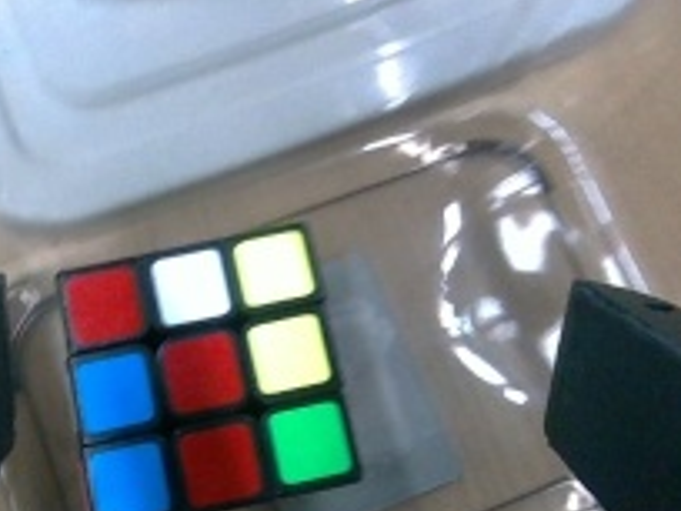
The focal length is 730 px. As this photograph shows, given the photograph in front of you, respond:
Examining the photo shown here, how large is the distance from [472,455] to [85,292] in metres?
0.122

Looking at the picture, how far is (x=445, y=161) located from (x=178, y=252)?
108 millimetres

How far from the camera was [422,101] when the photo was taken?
236mm

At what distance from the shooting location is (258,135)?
0.225 metres

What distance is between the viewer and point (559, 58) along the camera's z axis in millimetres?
249

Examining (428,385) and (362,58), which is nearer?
(428,385)

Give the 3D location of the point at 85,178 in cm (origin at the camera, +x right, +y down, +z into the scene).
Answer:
(-7.7, -2.4, 21.2)

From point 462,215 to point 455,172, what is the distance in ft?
0.046

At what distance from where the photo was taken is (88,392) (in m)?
0.142

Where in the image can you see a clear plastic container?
(509, 188)

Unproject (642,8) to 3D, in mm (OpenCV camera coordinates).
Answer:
(95, -79, 258)

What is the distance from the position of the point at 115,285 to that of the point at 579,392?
0.302 feet

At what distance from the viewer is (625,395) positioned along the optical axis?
0.093 m

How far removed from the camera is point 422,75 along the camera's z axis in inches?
9.41

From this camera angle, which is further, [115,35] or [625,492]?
[115,35]

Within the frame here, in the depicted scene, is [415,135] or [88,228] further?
[415,135]

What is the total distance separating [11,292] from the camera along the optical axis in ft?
0.659

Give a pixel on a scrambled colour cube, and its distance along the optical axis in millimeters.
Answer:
[215,379], 147 millimeters

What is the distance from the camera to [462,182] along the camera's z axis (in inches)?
9.16
